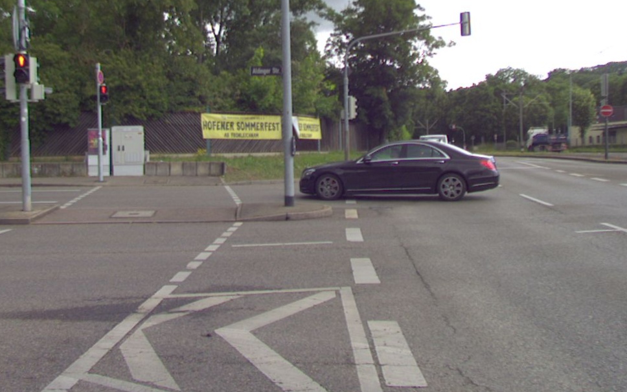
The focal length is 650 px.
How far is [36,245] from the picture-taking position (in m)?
9.79

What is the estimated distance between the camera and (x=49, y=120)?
2383 centimetres

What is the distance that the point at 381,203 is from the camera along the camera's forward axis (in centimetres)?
1627

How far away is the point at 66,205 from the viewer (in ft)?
51.4

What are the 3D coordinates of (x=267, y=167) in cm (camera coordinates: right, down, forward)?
(-188, -111, 2570)

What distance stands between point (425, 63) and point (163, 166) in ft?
68.9

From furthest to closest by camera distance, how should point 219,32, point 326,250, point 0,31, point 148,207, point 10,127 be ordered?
point 219,32 > point 0,31 > point 10,127 > point 148,207 > point 326,250

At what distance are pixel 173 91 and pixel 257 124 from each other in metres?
4.24

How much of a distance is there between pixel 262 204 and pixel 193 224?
2666 millimetres

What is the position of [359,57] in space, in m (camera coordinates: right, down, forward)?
(2.72, -8.04, 38.41)

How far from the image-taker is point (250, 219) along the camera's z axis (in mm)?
12719

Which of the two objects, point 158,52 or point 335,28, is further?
point 335,28

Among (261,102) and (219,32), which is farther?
(219,32)

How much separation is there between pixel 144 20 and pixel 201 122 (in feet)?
19.2

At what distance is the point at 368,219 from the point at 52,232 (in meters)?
5.98

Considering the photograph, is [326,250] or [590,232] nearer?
[326,250]

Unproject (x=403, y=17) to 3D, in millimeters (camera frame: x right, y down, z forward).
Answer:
(5352, -10353, 38404)

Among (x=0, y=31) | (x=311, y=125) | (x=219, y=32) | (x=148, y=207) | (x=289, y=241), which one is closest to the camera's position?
(x=289, y=241)

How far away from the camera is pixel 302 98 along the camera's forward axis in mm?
30453

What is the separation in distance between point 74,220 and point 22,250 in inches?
132

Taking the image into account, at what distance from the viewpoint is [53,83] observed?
75.6ft

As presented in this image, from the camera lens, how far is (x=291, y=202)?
16.5m

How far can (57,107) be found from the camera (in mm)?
22997
